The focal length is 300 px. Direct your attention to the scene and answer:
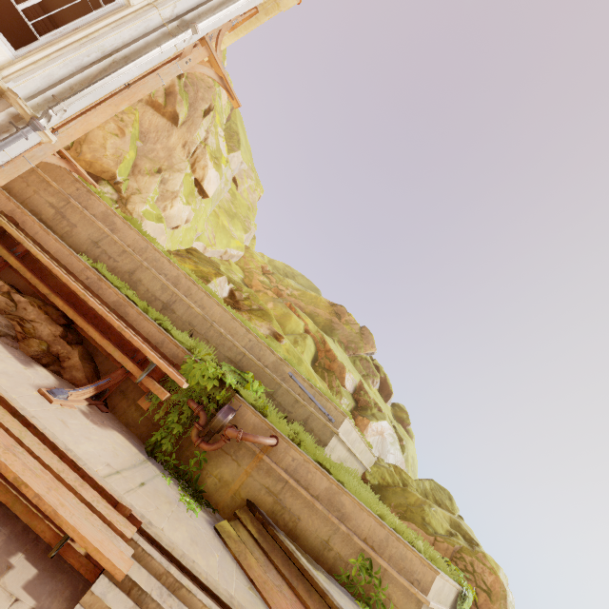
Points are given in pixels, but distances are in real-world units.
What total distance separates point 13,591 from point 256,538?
363cm

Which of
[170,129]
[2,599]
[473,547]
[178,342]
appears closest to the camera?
[2,599]

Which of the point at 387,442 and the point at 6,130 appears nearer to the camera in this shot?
the point at 6,130

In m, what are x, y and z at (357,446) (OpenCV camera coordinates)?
(1.83, 4.94, 10.58)

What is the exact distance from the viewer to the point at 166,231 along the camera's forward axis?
1230 cm

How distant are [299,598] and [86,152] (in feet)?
45.9

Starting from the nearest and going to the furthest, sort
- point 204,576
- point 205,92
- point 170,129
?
point 204,576
point 170,129
point 205,92

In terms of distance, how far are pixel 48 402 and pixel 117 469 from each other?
161 centimetres

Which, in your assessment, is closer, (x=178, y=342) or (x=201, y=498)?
(x=201, y=498)

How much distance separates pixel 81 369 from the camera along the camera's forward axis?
6.41 m

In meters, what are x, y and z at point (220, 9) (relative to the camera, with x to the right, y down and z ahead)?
(-2.28, -8.01, 8.26)

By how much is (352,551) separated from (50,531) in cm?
536

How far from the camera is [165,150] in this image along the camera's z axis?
1235cm

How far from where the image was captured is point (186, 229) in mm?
14680

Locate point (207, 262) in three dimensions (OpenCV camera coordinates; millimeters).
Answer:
(-4654, -2040, 14672)

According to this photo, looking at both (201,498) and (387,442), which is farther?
(387,442)

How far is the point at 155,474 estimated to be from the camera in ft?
18.4

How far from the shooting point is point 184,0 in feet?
25.0

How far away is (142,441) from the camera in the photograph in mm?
6449

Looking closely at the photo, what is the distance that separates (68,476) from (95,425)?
1.84 metres

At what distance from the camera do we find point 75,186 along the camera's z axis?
8.66 meters

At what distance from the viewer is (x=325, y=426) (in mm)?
8977

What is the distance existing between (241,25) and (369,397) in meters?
17.8
